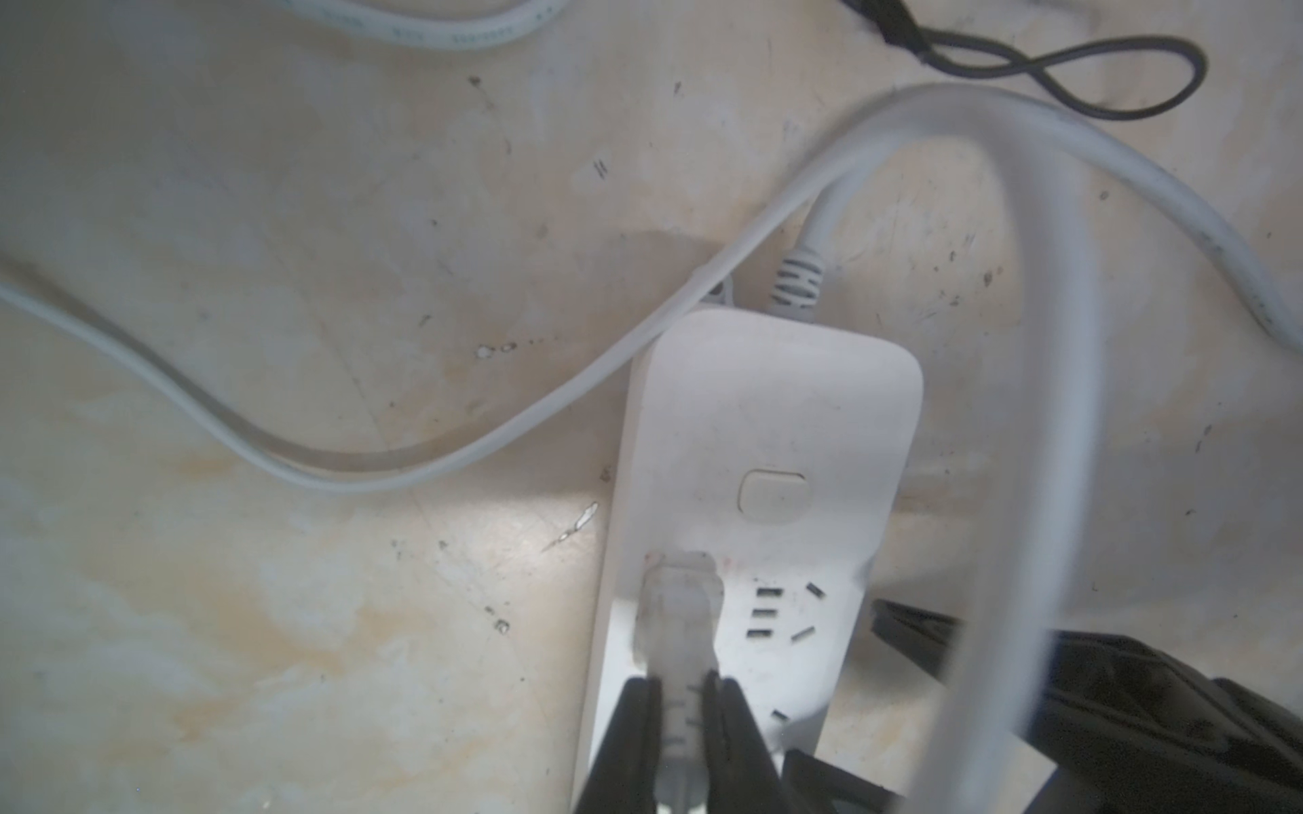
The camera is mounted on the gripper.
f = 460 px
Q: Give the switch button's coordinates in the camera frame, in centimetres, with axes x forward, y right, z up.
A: (10.6, 2.7, -1.8)
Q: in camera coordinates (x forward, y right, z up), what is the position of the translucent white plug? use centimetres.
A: (9.7, 0.5, -4.0)
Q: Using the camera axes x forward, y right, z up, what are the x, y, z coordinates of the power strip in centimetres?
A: (10.1, 2.7, 0.1)
